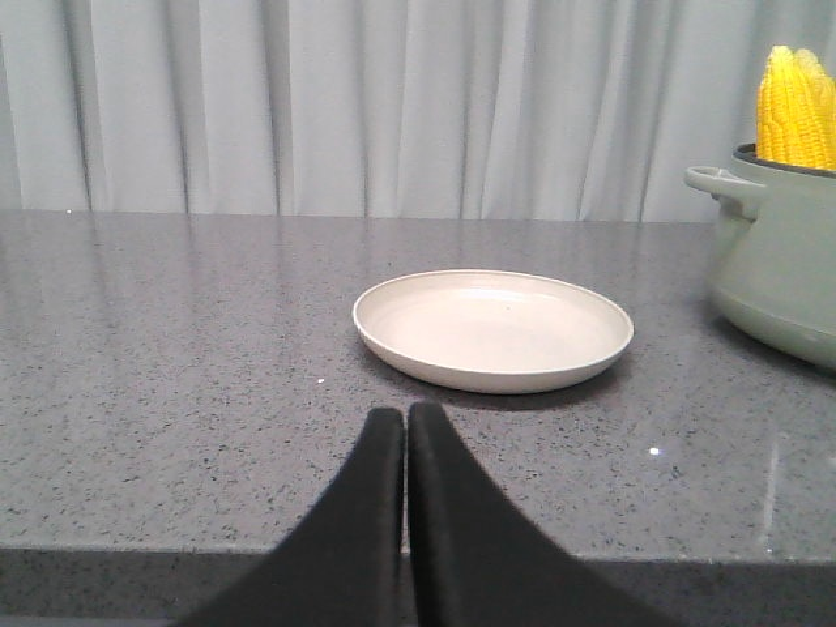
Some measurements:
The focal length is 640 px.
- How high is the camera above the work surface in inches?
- 7.8 inches
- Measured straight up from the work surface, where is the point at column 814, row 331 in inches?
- 1.5 inches
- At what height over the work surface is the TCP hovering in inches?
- 5.1 inches
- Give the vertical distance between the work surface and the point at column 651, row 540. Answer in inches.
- 0.0 inches
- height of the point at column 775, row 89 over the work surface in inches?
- 7.1 inches
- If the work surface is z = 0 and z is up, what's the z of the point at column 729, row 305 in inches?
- 1.3 inches
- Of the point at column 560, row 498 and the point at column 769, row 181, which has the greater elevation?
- The point at column 769, row 181
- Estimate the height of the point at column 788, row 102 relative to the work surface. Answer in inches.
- 6.7 inches
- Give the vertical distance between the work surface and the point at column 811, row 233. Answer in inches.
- 3.9 inches
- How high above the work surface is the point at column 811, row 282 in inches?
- 2.7 inches
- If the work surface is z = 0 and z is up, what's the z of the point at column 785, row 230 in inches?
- 3.8 inches
